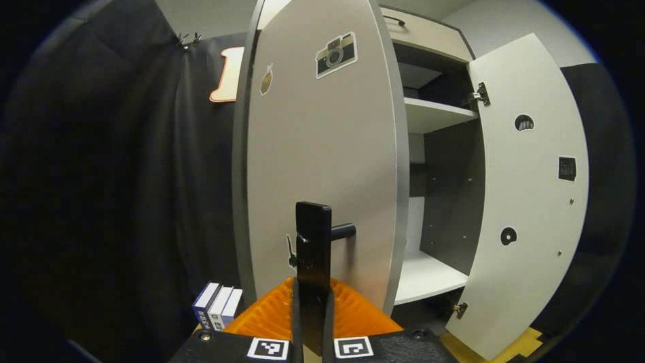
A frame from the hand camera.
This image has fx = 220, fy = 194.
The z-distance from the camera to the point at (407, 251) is sixty-six centimetres.
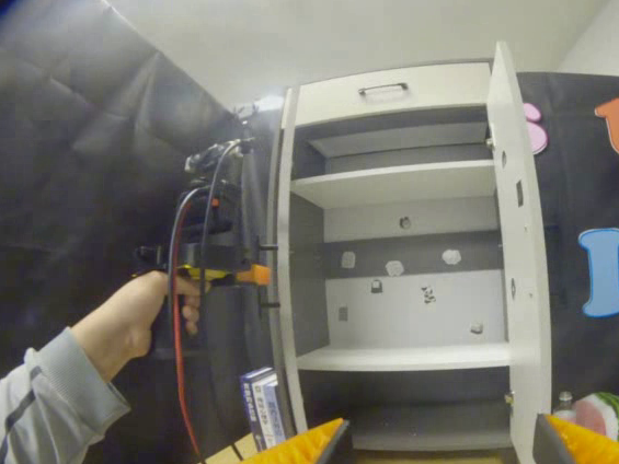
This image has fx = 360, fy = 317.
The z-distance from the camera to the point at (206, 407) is one hundred fifteen centimetres.
